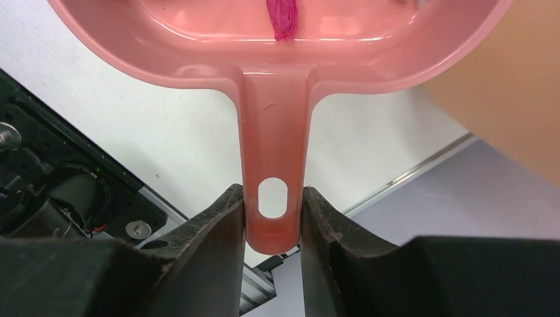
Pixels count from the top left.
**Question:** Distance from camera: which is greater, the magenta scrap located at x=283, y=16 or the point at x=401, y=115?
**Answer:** the point at x=401, y=115

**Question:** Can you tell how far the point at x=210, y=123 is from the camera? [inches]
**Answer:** around 12.1 inches

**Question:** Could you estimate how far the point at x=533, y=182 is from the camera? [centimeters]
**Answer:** around 31.3 centimeters

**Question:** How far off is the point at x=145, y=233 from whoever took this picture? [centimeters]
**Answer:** around 36.0 centimeters

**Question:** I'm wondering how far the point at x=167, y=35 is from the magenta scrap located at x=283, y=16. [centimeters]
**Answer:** around 4.6 centimeters

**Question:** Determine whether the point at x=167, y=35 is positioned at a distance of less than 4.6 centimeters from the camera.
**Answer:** no

